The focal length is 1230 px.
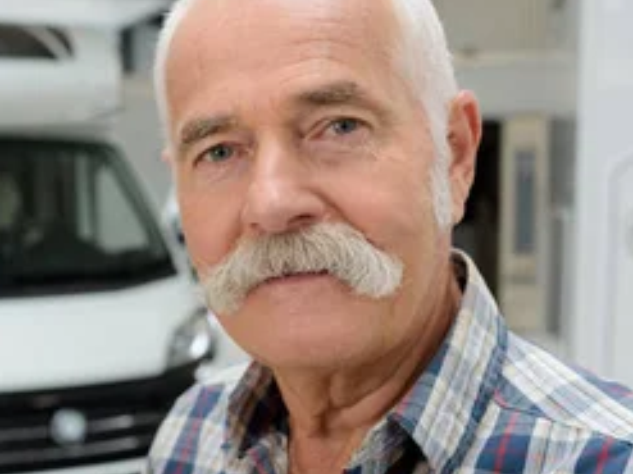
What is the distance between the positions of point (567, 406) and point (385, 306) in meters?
0.22

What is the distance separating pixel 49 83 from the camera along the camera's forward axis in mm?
5748

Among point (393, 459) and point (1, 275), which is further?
point (1, 275)

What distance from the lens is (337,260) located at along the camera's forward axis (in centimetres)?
131

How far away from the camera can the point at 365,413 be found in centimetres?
145

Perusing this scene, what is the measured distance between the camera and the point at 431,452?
1282 millimetres

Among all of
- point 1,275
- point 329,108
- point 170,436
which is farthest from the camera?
point 1,275

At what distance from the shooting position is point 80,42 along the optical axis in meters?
6.00

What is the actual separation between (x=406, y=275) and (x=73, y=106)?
15.5 feet

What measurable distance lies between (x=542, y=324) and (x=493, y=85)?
7.41ft

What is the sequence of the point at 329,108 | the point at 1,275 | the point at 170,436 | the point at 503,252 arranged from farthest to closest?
the point at 503,252
the point at 1,275
the point at 170,436
the point at 329,108

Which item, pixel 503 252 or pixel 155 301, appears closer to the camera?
pixel 155 301

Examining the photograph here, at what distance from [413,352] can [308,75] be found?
13.9 inches

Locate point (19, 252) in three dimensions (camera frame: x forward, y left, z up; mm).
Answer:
(5420, 1324, -64)

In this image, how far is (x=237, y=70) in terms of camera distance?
1.33 metres

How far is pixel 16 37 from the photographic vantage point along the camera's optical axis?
5.85 m

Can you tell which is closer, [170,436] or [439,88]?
[439,88]

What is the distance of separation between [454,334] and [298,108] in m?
0.31

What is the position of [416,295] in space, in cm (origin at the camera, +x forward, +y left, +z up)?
(137, -11, -7)

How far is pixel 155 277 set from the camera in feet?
18.3

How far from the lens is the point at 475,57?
11891 millimetres

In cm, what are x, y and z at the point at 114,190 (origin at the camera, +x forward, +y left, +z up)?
(592, 97, 22)

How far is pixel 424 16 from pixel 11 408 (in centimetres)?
375
